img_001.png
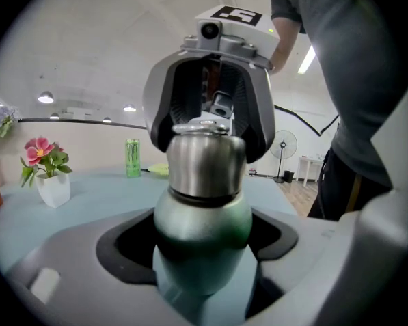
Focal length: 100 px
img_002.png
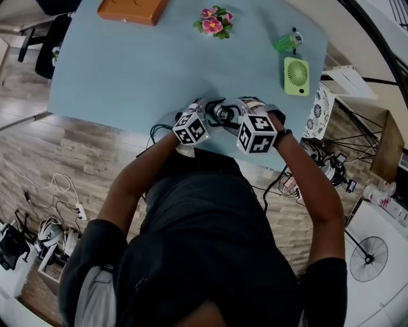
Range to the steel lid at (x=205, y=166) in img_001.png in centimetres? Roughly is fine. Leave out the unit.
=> 6
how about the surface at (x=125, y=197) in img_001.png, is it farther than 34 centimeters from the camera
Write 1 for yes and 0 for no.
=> 0
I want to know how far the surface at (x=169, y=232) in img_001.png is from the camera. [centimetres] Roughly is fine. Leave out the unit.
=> 7
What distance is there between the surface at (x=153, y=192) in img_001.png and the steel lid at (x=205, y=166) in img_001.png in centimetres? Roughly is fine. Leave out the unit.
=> 26
